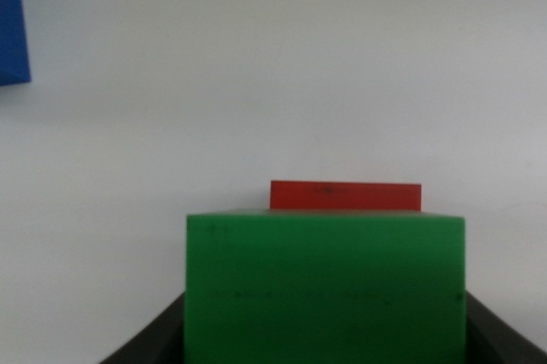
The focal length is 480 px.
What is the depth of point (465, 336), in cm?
8.9
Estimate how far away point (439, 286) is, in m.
0.084
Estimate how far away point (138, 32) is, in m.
0.199
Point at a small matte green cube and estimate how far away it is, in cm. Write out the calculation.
Pixel: (326, 290)
Edges: (185, 295), (466, 295)
Size in the image = 466 - 185 = 281 px
Physical size ≈ 5.0 cm
Depth = focal length · physical size / size in the image = 480 · 5.0 / 281 = 8.5 cm
